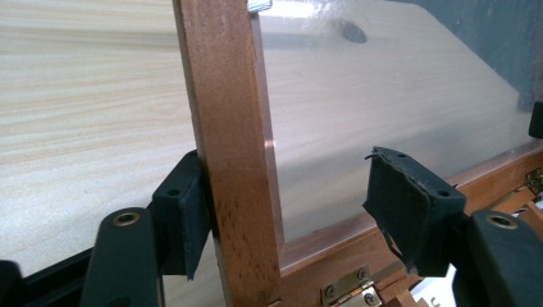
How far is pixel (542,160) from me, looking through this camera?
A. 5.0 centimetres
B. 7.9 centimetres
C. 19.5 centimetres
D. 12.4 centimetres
C.

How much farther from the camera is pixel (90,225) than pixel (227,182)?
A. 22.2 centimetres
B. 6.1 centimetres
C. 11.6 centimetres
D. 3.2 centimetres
B.

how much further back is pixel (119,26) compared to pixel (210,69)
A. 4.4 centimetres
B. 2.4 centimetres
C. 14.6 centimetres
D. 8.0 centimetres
C.

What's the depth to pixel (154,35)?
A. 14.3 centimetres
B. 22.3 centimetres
B.

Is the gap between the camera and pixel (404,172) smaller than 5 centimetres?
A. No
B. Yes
A.

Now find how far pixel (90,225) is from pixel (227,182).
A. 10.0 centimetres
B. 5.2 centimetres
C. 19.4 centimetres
A.

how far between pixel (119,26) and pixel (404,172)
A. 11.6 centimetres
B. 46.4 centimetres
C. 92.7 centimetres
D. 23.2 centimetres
D.

